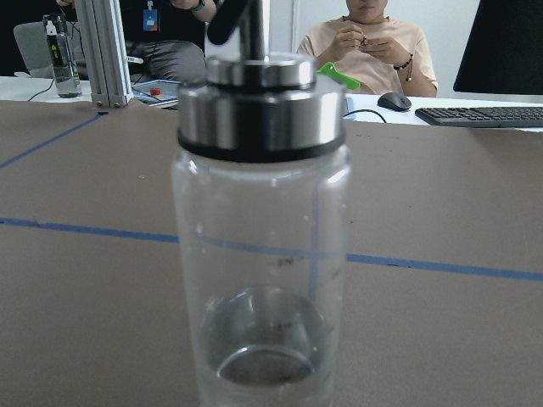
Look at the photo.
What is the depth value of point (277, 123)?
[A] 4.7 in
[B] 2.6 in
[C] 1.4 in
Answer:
A
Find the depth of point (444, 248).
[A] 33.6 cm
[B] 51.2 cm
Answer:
A
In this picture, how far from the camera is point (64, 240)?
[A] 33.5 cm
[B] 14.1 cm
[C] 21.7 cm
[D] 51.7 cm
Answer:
A
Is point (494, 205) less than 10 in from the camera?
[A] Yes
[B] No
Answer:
B
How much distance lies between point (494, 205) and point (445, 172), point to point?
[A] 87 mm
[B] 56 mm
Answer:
A
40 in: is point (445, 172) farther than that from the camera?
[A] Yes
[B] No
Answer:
B
